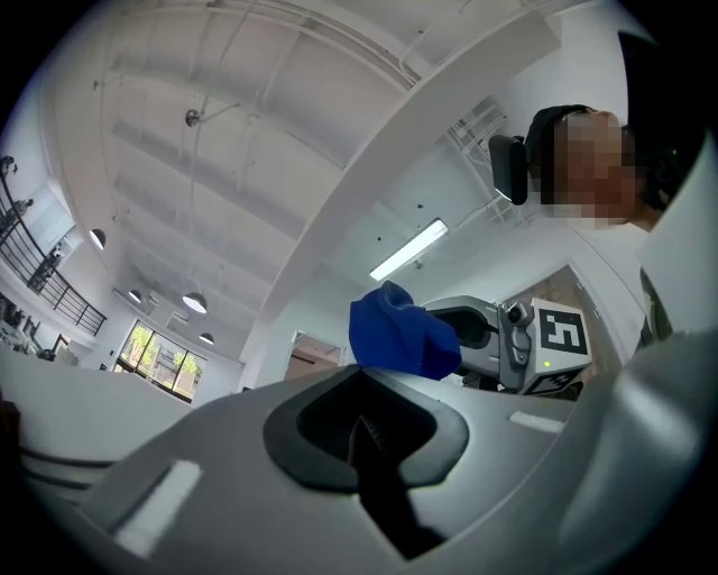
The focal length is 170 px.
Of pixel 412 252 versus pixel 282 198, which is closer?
pixel 412 252

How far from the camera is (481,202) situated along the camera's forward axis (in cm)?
206.8

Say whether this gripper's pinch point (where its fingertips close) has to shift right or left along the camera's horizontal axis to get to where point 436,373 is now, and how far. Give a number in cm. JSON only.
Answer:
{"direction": "right", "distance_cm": 6.2}

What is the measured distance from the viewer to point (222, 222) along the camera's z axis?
255.4cm

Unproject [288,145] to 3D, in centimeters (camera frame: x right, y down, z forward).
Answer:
(-92.4, -184.0, 175.5)

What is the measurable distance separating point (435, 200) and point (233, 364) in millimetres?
7351

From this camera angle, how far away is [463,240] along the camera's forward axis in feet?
8.15

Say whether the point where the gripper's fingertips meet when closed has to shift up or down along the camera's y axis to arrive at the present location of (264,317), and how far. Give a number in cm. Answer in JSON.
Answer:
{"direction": "down", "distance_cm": 36.6}

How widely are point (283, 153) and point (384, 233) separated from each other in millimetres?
1940

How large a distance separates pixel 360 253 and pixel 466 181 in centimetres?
207.9

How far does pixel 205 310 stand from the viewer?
2423 mm

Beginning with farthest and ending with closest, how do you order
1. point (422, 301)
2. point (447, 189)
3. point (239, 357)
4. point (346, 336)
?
point (239, 357)
point (346, 336)
point (422, 301)
point (447, 189)

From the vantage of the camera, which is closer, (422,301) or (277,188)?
(277,188)

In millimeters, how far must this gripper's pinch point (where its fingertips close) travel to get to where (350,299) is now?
3548

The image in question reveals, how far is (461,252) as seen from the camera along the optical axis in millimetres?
2529

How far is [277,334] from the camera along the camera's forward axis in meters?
2.49

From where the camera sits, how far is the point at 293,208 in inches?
97.45

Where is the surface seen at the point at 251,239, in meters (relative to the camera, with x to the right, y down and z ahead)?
(-2.038, -0.865, 2.845)

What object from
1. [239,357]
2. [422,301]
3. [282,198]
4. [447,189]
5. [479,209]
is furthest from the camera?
[239,357]

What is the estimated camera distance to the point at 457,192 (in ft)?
6.72

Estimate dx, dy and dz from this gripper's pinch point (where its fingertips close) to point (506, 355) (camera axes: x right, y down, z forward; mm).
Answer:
(145, 20, 26)

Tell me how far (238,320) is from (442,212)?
19.407ft

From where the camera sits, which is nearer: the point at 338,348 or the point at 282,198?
the point at 282,198

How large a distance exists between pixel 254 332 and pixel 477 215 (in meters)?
3.72

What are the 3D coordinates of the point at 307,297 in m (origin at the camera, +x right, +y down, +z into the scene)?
(-0.965, 0.222, 3.101)

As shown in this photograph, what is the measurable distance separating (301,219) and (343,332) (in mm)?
2210

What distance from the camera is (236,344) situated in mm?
4843
